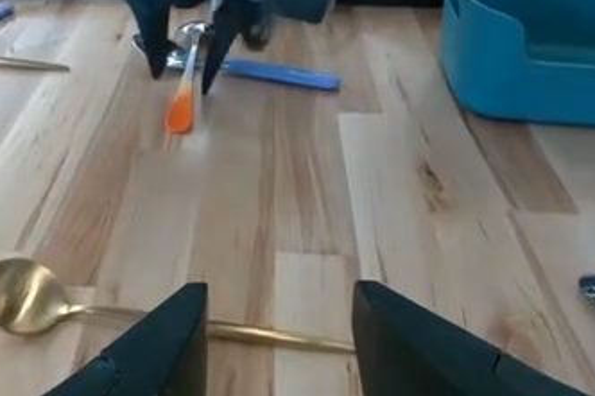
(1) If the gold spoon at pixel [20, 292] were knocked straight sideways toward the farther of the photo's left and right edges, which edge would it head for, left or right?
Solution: right
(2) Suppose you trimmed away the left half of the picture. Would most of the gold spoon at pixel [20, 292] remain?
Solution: no
